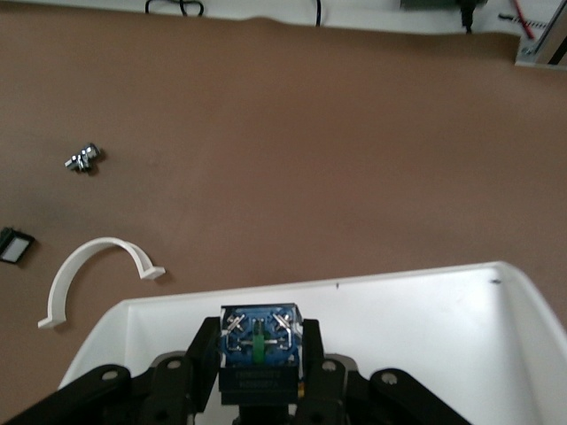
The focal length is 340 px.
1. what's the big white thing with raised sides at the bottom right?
a white plastic bin or tray
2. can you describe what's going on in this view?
a black gripper holding a clear blue-tinted part with metal bits inside is over a white bin. the bin sits on a brown surface with a shiny metal fitting, a white curved piece and a small black object off to the left. some cables and equipment are visible along the top edge.
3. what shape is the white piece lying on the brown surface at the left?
it's a curved arc, like a half ring with small feet at its ends.
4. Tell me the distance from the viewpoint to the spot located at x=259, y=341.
The spot located at x=259, y=341 lies at roughly 0.139 metres from the camera.
